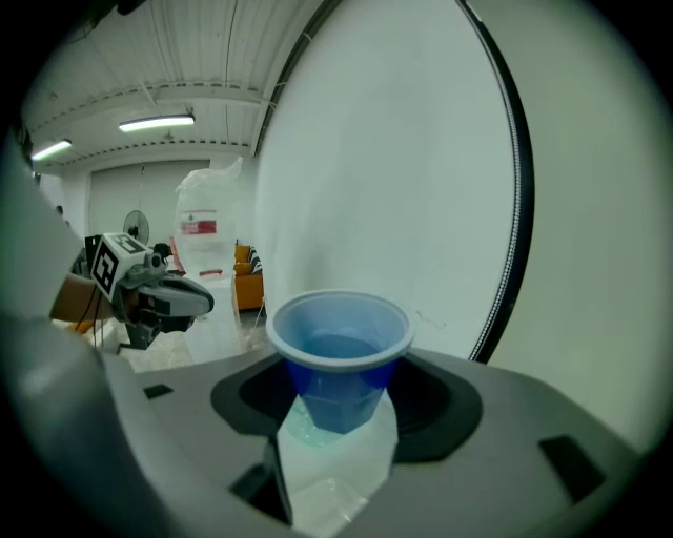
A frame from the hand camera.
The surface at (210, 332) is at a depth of 614mm.
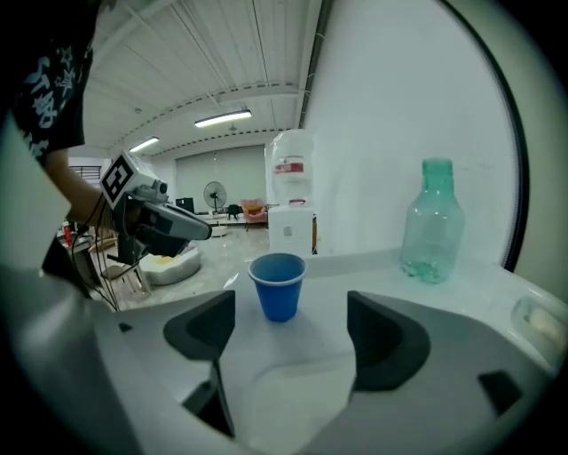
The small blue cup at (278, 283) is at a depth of 135mm.
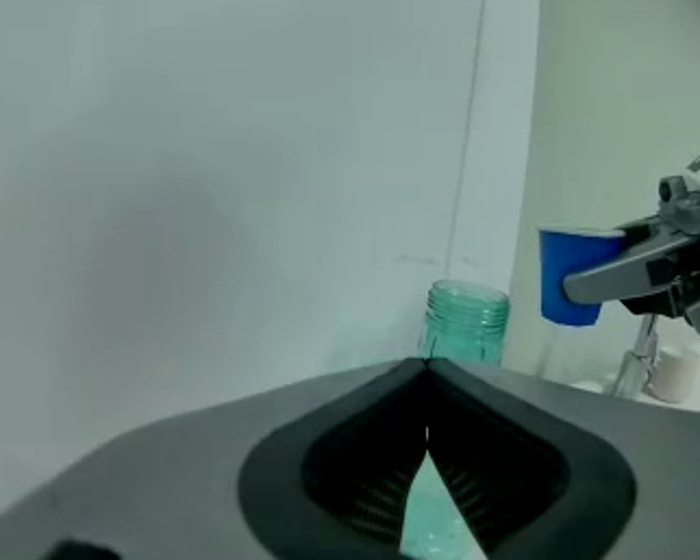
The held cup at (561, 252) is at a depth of 210mm.
